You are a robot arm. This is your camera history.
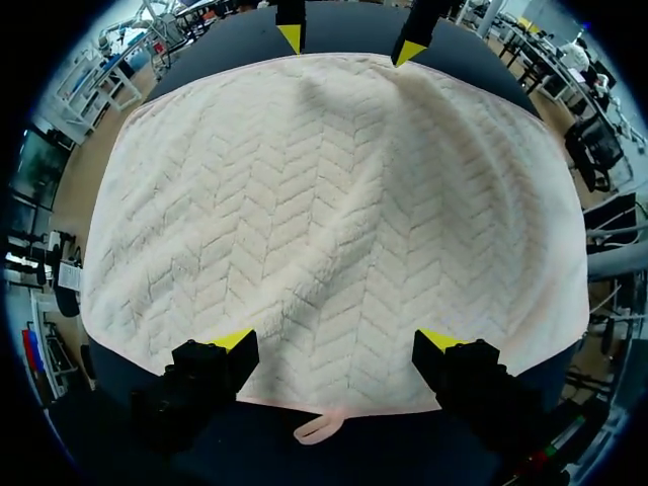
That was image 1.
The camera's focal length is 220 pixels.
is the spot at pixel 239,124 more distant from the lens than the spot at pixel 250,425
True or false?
True.
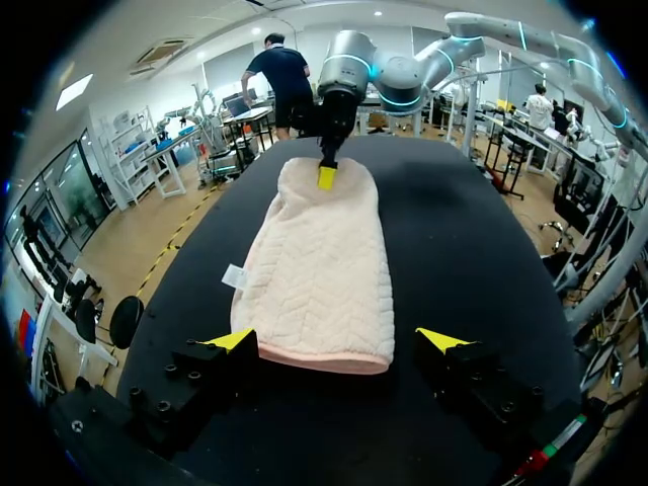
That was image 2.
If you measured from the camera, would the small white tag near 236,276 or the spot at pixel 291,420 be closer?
The spot at pixel 291,420.
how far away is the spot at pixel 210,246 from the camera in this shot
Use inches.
13.1in.
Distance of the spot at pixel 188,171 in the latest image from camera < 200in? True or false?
True.
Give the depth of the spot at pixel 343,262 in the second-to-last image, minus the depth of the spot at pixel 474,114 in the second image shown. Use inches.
-53.8in.
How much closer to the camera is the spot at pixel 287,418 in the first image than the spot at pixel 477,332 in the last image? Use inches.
3.0in.
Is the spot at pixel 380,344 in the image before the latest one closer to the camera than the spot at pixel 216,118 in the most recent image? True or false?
True.
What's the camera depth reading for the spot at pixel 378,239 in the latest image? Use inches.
10.4in.
